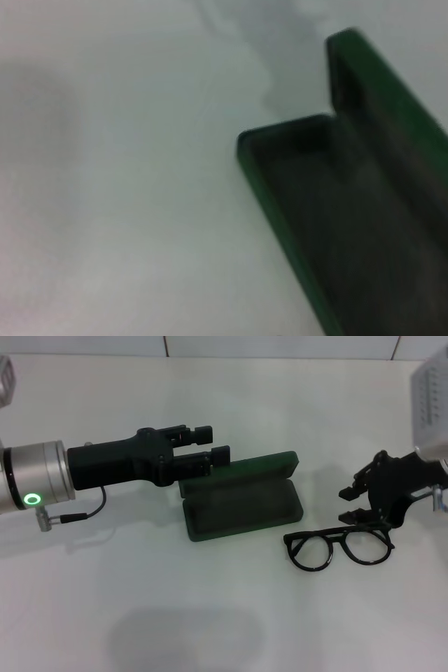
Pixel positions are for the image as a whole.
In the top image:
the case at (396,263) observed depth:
283mm.
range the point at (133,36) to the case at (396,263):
227mm.
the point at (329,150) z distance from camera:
323mm.
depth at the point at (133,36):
390mm.
